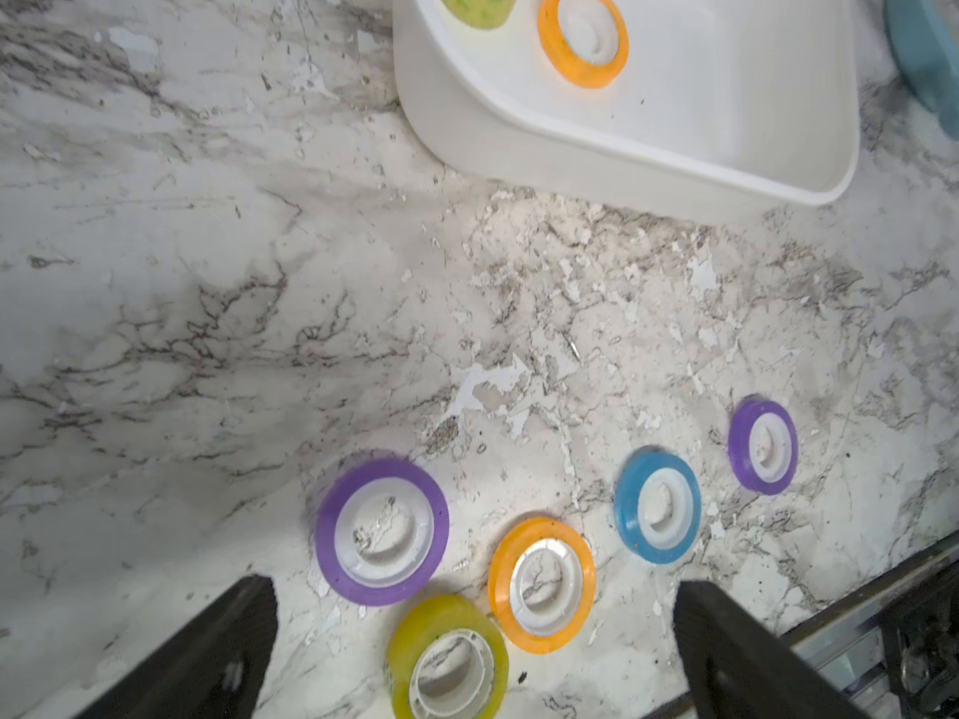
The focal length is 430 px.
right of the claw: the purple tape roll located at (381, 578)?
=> No
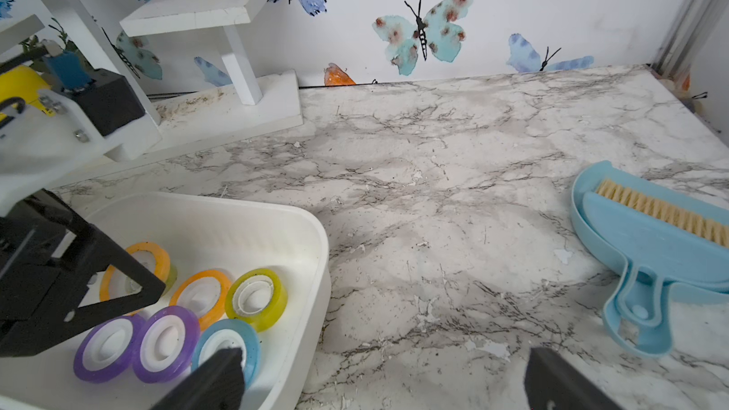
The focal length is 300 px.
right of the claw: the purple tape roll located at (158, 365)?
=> No
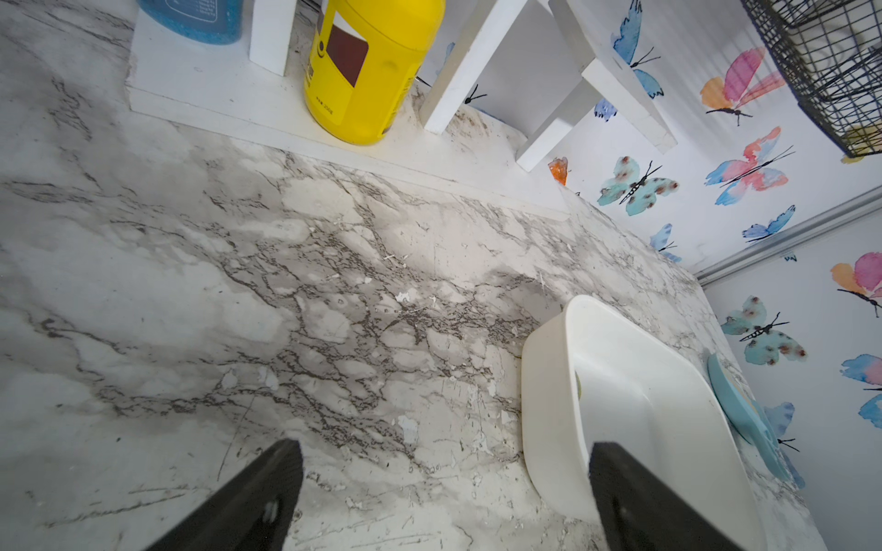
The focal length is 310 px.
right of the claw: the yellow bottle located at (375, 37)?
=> No
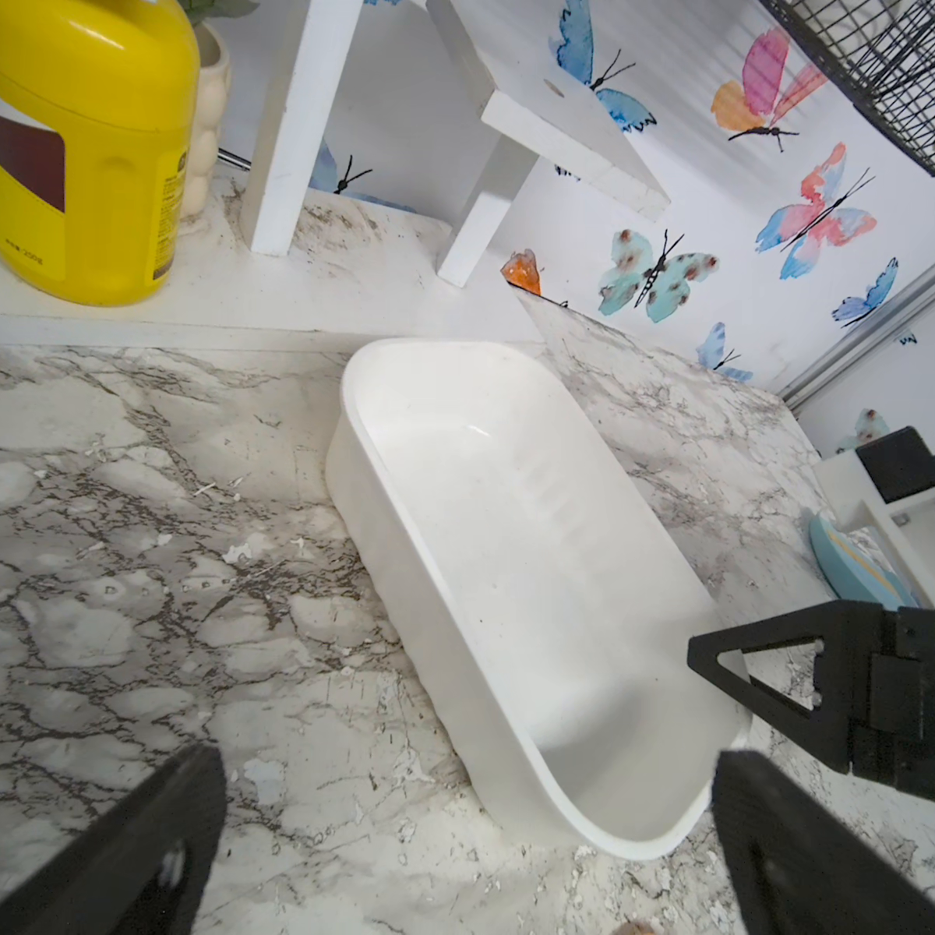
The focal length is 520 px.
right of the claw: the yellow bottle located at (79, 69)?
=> No
